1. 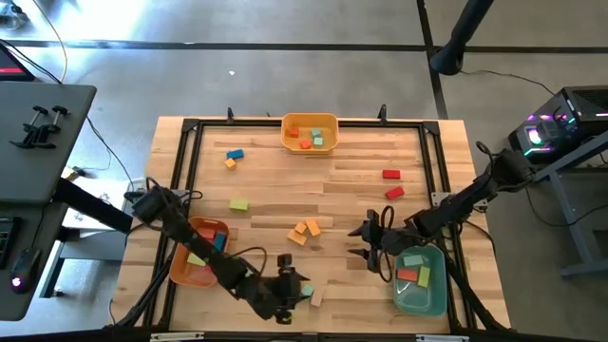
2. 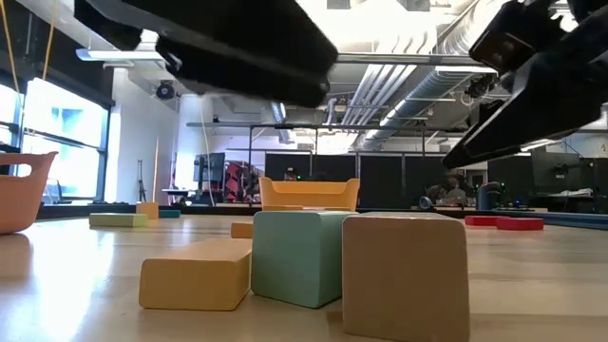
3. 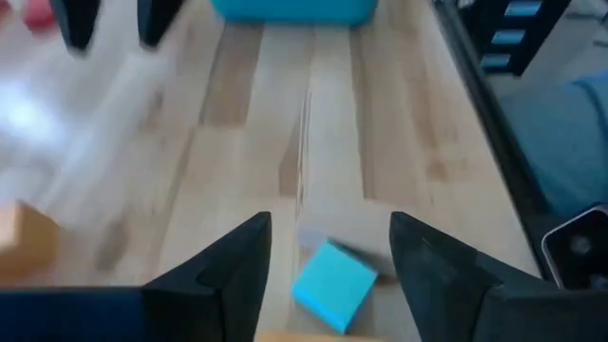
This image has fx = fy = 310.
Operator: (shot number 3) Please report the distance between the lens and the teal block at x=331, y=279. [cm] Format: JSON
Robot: {"answer_cm": 14.2}
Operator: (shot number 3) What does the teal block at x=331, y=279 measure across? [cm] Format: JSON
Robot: {"answer_cm": 3.1}
